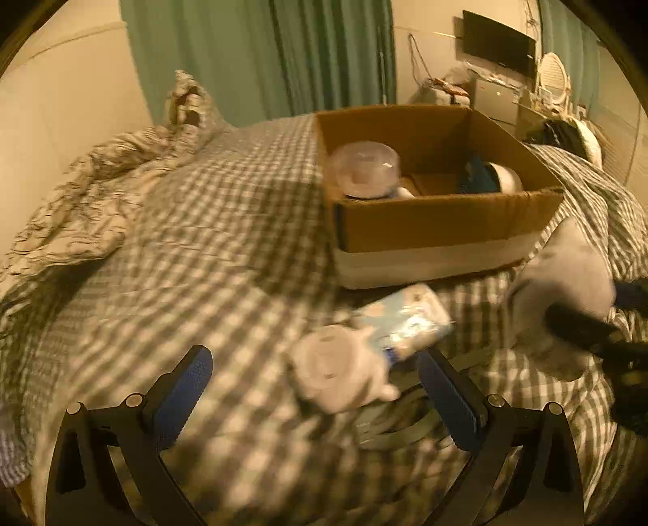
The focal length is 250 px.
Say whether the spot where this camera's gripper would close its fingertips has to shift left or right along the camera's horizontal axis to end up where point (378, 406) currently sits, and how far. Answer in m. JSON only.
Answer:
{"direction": "right", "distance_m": 0.045}

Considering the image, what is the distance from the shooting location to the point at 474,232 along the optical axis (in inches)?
6.05

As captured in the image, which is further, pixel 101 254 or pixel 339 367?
pixel 101 254

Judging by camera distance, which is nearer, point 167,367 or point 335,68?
point 167,367

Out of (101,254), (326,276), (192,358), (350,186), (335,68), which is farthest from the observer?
(335,68)

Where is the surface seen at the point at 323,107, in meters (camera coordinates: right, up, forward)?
(0.082, 1.491, 1.831)

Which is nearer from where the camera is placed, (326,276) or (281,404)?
(281,404)

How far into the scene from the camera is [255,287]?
0.632 feet

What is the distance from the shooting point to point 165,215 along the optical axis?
0.864ft

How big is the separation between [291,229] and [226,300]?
0.425 ft

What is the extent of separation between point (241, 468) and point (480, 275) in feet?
0.843

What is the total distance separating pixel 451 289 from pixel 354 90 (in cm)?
217.4

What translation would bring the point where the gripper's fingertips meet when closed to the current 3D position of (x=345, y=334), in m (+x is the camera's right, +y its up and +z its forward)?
(0.018, 0.004, 0.003)

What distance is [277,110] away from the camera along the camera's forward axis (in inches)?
62.01

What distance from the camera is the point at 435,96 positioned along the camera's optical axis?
1220 millimetres

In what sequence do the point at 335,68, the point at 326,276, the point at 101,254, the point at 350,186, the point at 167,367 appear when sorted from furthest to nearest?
1. the point at 335,68
2. the point at 101,254
3. the point at 326,276
4. the point at 350,186
5. the point at 167,367

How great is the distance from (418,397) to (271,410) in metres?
0.103

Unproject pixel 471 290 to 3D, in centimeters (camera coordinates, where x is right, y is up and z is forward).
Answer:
(15.4, -1.3, 20.9)

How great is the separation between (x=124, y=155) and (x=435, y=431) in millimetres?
667

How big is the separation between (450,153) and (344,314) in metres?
0.277

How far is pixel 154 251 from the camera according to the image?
0.211 meters

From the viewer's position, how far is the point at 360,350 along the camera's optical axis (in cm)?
12.6

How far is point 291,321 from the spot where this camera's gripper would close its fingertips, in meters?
0.051

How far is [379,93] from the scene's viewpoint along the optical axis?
1.659m

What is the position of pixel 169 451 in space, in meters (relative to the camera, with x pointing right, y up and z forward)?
(-0.065, -0.079, 0.078)

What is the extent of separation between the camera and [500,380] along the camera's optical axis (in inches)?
5.76

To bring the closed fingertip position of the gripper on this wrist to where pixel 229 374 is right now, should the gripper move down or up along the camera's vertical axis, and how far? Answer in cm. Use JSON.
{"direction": "down", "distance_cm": 1.9}
